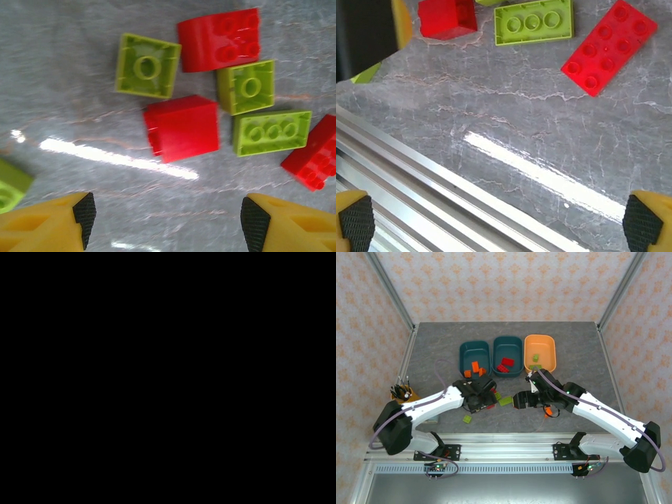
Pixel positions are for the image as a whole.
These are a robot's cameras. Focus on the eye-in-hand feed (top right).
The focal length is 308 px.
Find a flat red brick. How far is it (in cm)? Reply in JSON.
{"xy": [610, 48], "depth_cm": 21.0}
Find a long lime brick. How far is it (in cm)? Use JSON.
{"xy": [534, 22], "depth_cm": 24.6}
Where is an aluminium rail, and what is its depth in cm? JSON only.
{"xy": [424, 193], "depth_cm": 31.3}
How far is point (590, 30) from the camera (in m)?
0.234
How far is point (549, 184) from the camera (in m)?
0.251
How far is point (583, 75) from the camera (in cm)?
22.0
